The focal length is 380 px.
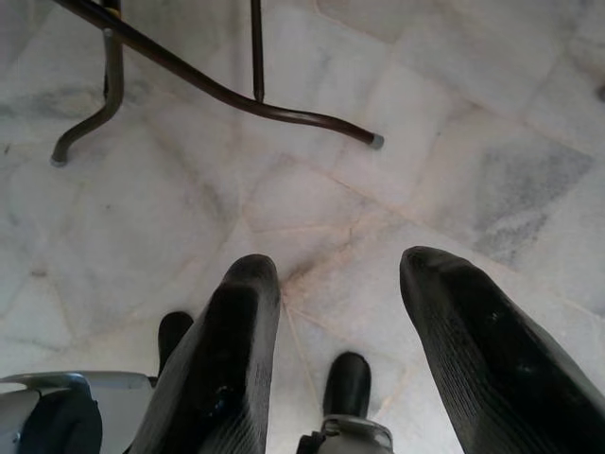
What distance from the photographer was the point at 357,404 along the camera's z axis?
59.6cm

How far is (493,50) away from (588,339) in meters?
0.554

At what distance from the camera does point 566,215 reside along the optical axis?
2.159 ft

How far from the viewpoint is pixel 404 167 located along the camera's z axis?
69.8 centimetres

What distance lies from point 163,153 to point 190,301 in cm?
29.9

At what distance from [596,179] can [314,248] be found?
0.508m

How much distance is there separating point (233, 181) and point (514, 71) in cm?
58.3

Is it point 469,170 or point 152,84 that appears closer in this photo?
point 469,170

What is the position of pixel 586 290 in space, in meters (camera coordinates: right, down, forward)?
(0.470, 0.109, 0.632)

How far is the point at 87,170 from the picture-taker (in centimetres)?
77.3

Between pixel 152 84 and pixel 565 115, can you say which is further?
pixel 152 84

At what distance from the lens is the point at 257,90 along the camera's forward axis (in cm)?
61.5

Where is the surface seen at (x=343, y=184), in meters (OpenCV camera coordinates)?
(0.073, -0.074, 0.704)

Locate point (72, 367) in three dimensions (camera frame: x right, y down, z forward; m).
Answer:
(-0.423, 0.260, 0.694)

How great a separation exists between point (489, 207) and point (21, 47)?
42.50 inches

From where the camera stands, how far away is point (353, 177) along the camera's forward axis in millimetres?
705

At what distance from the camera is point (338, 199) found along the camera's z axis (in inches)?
27.53

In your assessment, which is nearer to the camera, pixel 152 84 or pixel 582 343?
pixel 582 343

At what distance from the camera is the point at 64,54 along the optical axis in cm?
87.0

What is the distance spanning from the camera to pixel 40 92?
854 millimetres

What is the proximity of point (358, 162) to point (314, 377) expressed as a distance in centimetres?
38.9
